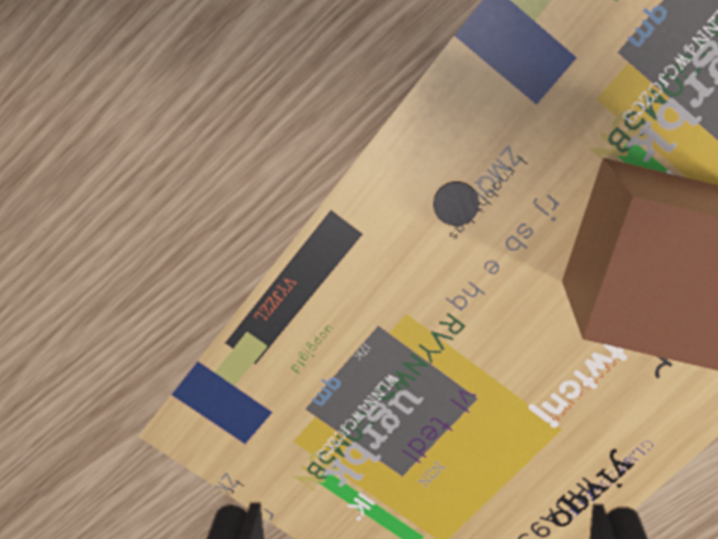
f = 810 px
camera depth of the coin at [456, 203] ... 35.7 cm.
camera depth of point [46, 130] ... 36.5 cm.
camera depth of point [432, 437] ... 40.4 cm.
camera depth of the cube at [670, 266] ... 29.8 cm.
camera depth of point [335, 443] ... 41.1 cm.
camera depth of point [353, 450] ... 41.1 cm.
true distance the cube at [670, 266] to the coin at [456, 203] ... 9.8 cm.
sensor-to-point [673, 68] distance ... 32.9 cm.
